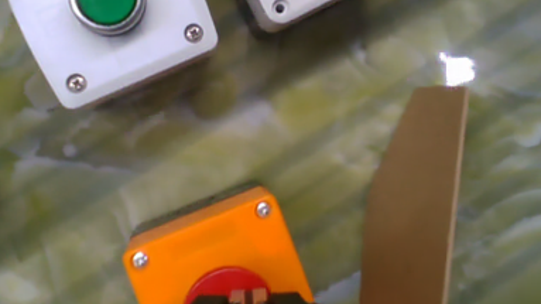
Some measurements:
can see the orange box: YES.
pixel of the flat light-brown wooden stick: (418, 209)
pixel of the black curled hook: Not in the image.
